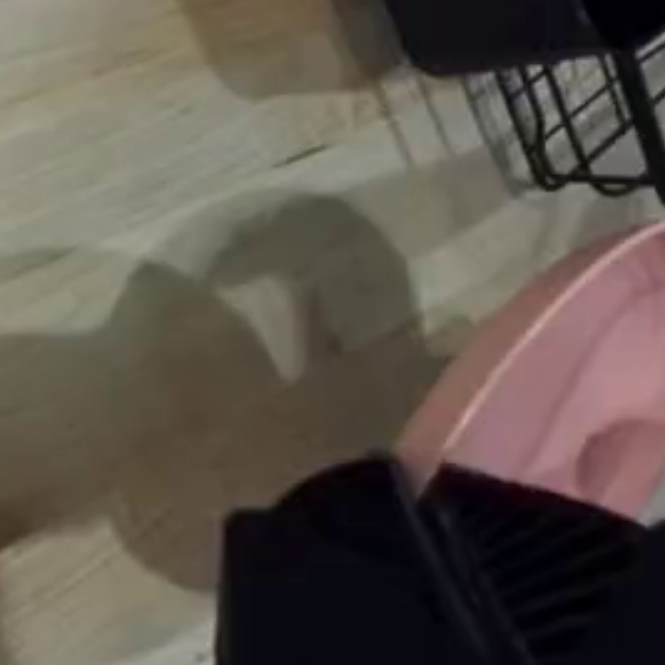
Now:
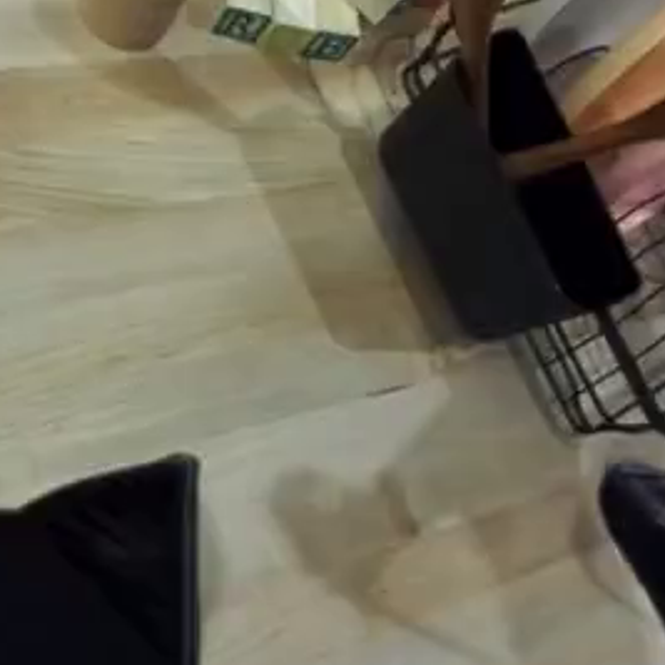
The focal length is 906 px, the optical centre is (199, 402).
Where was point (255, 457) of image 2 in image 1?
[118, 280]
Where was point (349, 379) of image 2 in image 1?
[246, 146]
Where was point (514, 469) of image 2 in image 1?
[460, 246]
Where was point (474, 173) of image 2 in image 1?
out of view
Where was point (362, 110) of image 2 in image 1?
out of view
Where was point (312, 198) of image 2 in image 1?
out of view
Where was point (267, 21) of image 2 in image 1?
out of view
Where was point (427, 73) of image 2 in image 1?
out of view
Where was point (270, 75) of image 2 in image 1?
out of view
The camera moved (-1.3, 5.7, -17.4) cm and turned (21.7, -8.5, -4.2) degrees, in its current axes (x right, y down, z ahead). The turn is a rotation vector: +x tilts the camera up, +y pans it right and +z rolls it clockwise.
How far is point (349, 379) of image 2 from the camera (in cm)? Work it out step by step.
In image 1: (246, 146)
Lens distortion: small
Corrected for the turn = (246, 146) rotated by (-21.7, 8.5, 4.2) degrees = (387, 504)
Shift in y = 504 − 379 = 125 px
Pixels from centre = 504 − 402 = 102 px
Depth = (focal length × move down − pixels from centre × move ahead) ÷ shift = (906 × 5.7 − 102 × (-17.4)) ÷ 125 = (5164.2 − (-1774.8)) ÷ 125 = 6939 ÷ 125 = 55.5 cm
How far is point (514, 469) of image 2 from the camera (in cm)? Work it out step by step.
In image 1: (460, 246)
Lens distortion: small
Corrected for the turn = (460, 246) rotated by (-21.7, 8.5, 4.2) degrees = (617, 621)
Shift in y = 621 − 469 = 152 px
Pixels from centre = 621 − 402 = 219 px
Depth = (focal length × move down − pixels from centre × move ahead) ÷ shift = (906 × 5.7 − 219 × (-17.4)) ÷ 152 = (5164.2 − (-3810.6)) ÷ 152 = 8974.8 ÷ 152 = 59.0 cm
